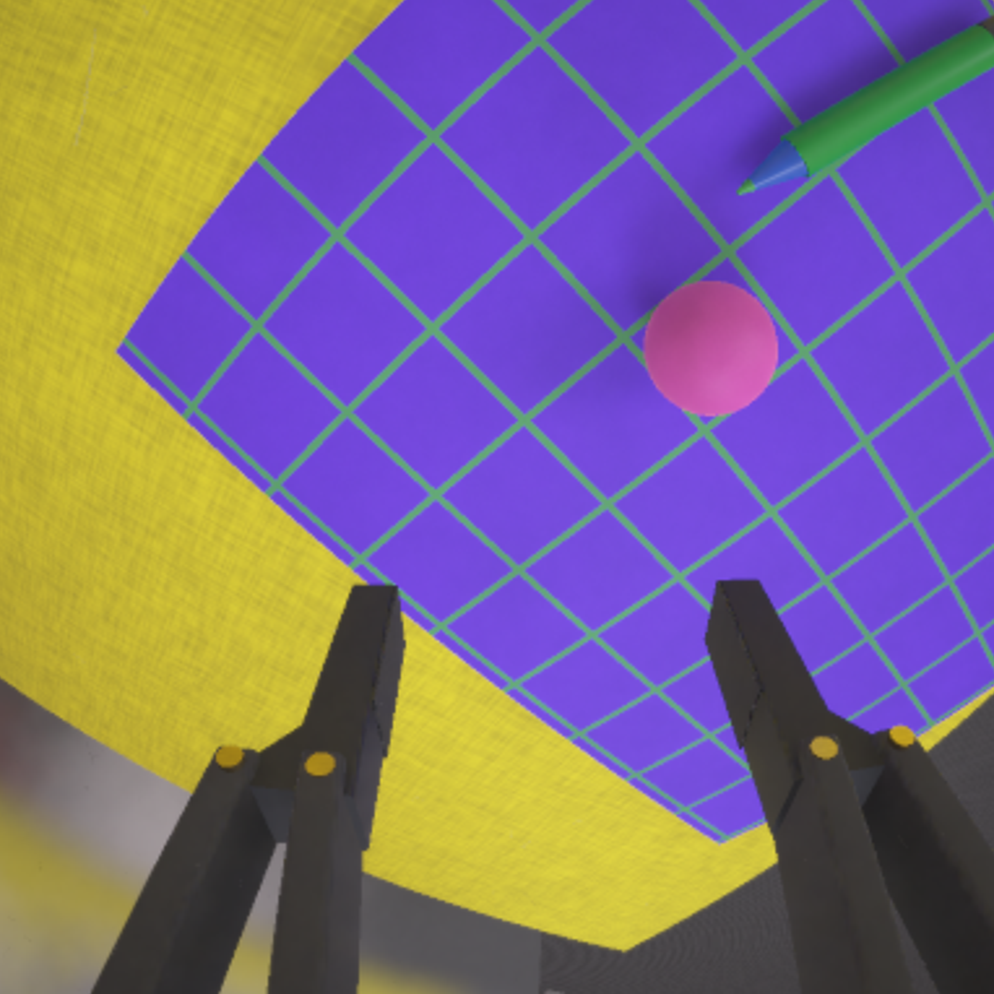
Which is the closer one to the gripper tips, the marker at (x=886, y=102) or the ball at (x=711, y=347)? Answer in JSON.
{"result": "ball"}
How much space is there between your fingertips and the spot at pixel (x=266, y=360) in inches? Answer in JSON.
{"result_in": 5.6}
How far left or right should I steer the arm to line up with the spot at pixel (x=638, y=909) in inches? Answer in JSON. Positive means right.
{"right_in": 2.8}
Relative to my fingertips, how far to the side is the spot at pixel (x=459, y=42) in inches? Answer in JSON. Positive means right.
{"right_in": -1.0}
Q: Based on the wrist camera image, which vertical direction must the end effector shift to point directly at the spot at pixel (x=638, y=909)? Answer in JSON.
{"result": "down"}
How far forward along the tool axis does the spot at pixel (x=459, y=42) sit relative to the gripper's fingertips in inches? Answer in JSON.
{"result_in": 4.0}
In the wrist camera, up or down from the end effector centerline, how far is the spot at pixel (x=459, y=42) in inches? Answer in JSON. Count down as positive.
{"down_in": -4.8}
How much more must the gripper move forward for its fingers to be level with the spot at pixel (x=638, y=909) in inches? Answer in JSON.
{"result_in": 3.5}
